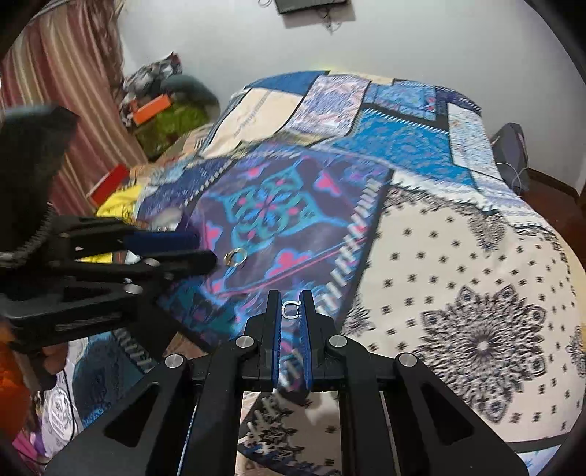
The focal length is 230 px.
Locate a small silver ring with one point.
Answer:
[291, 309]

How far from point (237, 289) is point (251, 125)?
0.482 m

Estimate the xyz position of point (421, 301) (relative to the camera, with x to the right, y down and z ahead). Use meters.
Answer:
(0.102, 0.044, 0.144)

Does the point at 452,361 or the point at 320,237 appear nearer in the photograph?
the point at 452,361

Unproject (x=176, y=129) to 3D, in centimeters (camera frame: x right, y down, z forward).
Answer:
(-78.2, -80.8, 133.6)

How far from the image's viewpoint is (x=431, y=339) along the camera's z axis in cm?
12.0

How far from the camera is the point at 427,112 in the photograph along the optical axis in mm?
411

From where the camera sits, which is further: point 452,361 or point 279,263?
point 279,263

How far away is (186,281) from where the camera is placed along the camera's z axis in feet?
0.637

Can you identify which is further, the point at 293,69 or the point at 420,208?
the point at 293,69

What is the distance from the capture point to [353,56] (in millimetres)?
910

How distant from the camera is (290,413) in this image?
11.1 centimetres

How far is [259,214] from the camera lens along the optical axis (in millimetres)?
220

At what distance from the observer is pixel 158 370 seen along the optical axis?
0.190 ft

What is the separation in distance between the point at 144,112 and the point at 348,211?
5.324 ft

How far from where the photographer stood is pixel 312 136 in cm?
38.1

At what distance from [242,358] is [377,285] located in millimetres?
124

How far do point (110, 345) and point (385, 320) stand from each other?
0.248 meters
